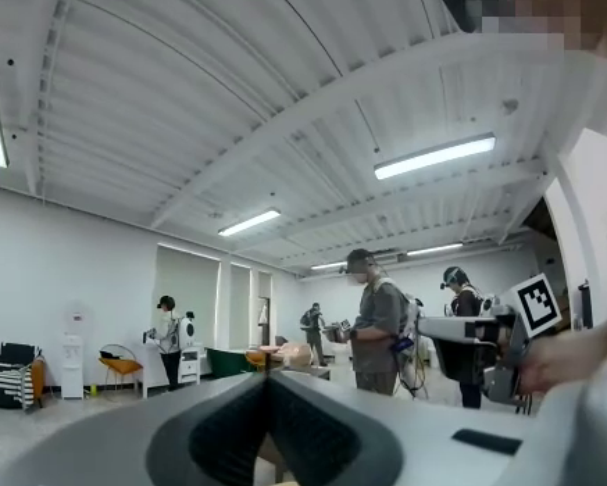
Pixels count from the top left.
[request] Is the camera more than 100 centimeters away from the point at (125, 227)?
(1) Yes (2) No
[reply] (1)
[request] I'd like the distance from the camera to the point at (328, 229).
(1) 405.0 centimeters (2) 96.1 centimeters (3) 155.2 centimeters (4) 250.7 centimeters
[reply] (1)
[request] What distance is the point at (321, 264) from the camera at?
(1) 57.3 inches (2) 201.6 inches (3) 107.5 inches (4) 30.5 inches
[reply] (2)
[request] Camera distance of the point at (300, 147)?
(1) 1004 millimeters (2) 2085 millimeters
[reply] (2)
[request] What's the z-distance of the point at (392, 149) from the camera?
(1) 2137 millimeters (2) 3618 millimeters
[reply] (1)
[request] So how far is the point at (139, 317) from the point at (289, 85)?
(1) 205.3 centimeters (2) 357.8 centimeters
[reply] (2)
